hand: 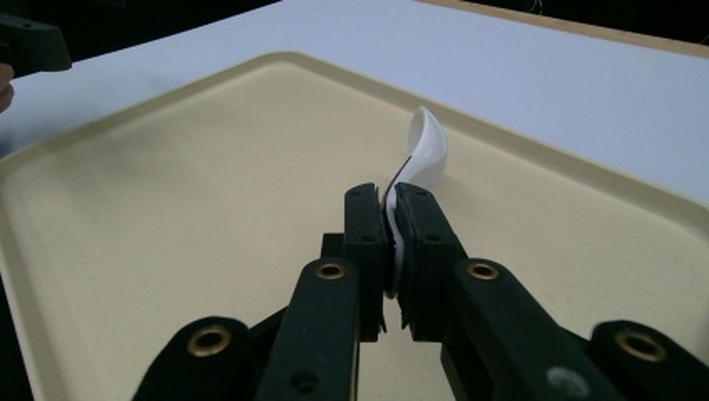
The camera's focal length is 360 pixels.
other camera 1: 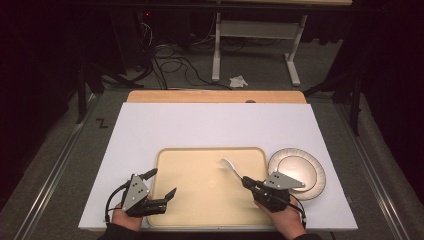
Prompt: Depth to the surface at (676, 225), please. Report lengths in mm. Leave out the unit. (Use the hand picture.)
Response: 180

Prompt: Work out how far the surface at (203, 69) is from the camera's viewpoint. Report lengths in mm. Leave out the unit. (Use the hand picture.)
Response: 375

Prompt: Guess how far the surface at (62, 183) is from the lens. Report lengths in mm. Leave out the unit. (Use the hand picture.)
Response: 245

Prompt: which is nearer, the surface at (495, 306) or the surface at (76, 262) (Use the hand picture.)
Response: surface at (495, 306)

